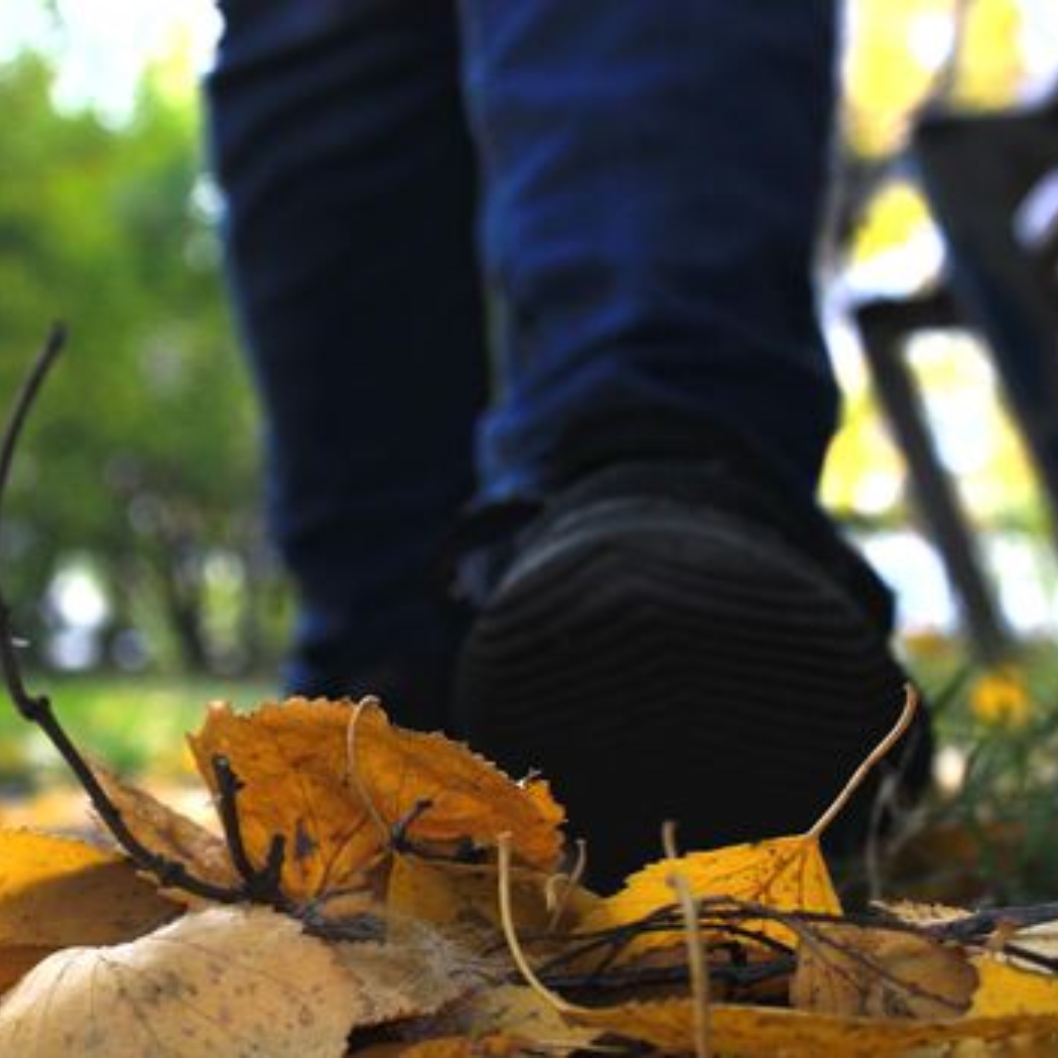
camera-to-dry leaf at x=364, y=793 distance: 45.2 cm
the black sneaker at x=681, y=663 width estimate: 9.2 cm
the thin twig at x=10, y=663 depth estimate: 43.9 cm
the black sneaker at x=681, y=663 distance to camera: 56.2 cm
